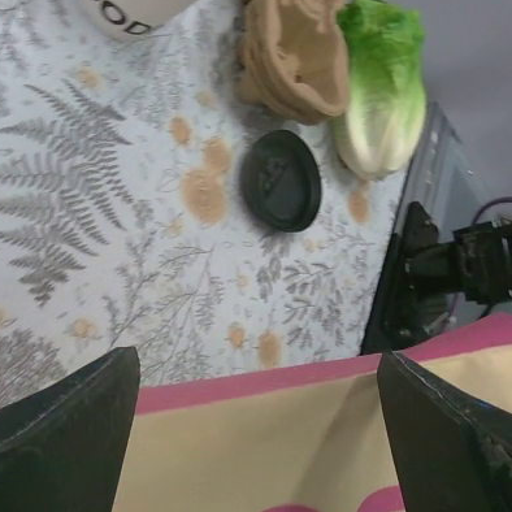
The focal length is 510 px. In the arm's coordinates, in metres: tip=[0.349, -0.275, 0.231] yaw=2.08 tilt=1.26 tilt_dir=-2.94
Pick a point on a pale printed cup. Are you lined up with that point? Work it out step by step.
Pale printed cup: at (137, 3)
Going straight down, the gripper lands at: (17, 394)
Gap right in the image ≈ 0.027 m
Gap up in the image ≈ 0.259 m
Image right, in the arm's axes = (cos(yaw), sin(yaw)) = (cos(2.08), sin(2.08)) = (-0.487, 0.873)
Image up, in the arm's axes = (-sin(yaw), cos(yaw)) = (-0.873, -0.487)
Move = gap right * image right + gap up * image up = 0.027 * (-0.487, 0.873) + 0.259 * (-0.873, -0.487) = (-0.239, -0.103) m
Goal = tip + move = (0.349, -0.275) + (-0.239, -0.103) = (0.110, -0.378) m
Distance to move = sqrt((-0.239)^2 + (-0.103)^2) = 0.260 m
Lined up (within 0.02 m)? 0.260 >= 0.02, so no
